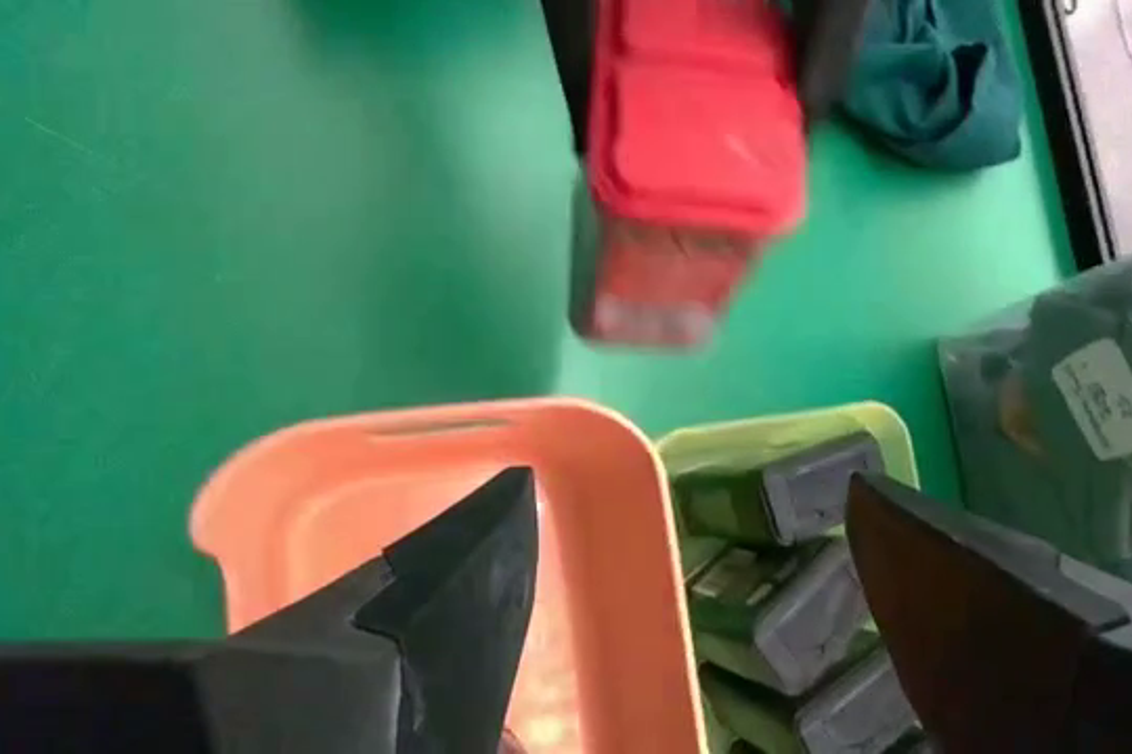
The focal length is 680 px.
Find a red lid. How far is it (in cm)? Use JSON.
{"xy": [724, 32], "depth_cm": 16.0}
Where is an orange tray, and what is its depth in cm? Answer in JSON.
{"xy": [346, 480], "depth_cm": 26.3}
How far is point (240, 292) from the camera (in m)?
0.273
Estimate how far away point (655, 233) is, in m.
0.148
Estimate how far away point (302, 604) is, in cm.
6.5
